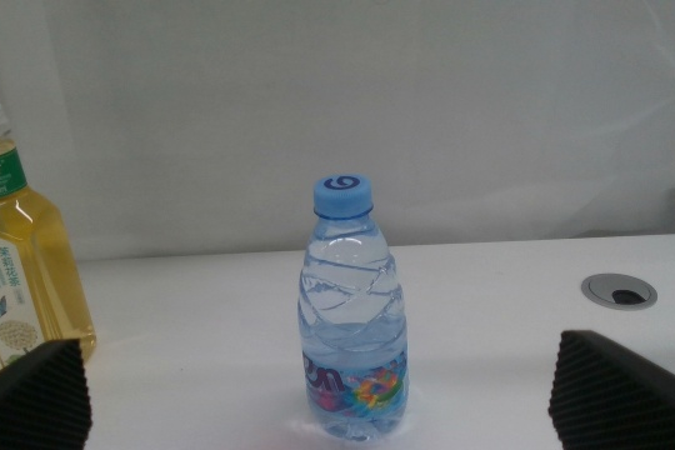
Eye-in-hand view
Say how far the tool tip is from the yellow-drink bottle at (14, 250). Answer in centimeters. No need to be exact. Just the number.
32
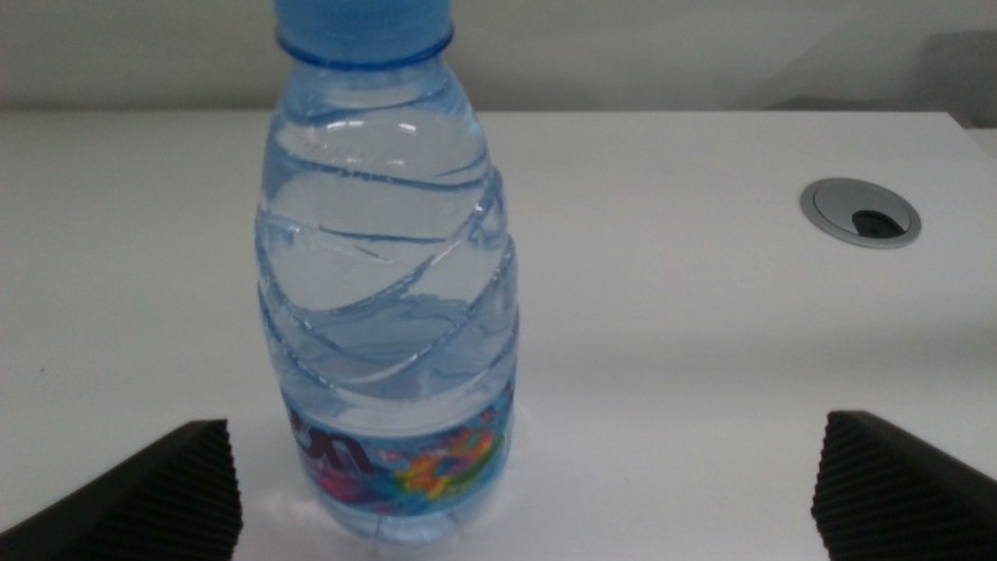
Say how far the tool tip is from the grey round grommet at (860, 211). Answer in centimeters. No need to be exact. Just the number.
31
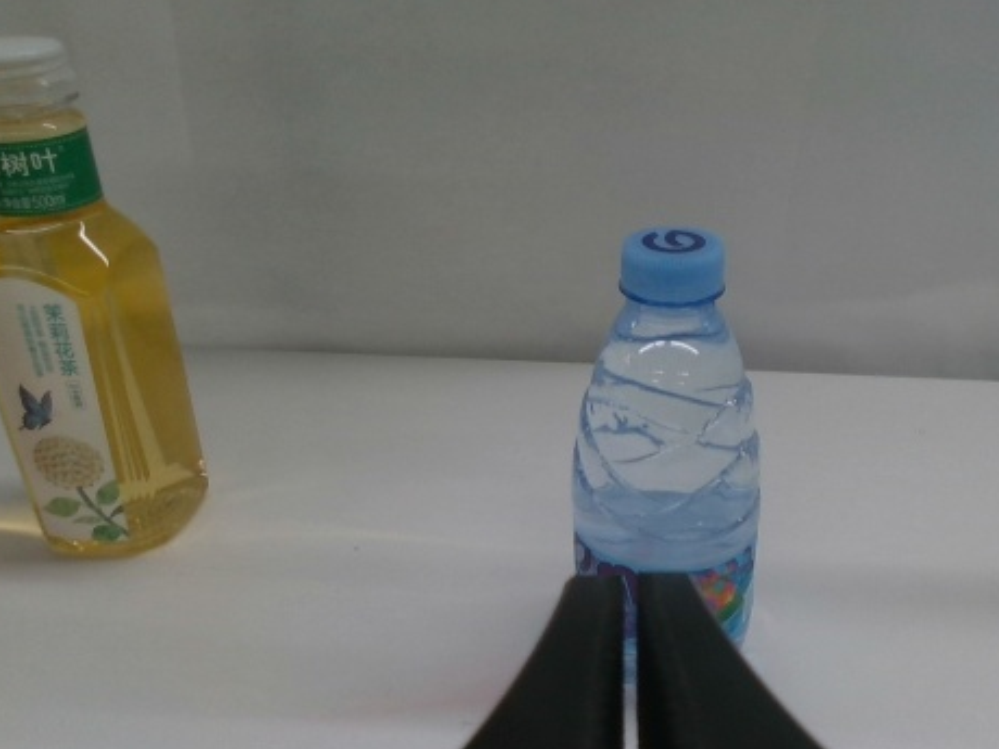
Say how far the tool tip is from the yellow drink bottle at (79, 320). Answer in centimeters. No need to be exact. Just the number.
32
